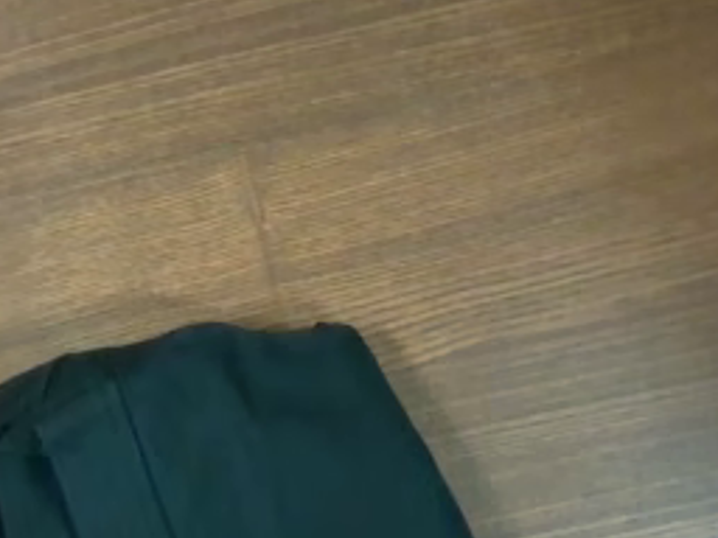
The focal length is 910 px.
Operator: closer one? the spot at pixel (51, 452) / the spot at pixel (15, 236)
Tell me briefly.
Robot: The spot at pixel (51, 452) is closer.
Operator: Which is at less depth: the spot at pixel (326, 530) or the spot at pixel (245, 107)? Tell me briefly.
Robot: The spot at pixel (326, 530) is closer to the camera.
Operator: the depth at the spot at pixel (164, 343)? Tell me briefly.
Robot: That's 32.5 centimeters.
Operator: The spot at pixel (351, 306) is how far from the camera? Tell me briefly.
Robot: Close to 37.0 centimeters.
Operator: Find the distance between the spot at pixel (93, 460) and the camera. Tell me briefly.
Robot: Approximately 30.0 centimeters.
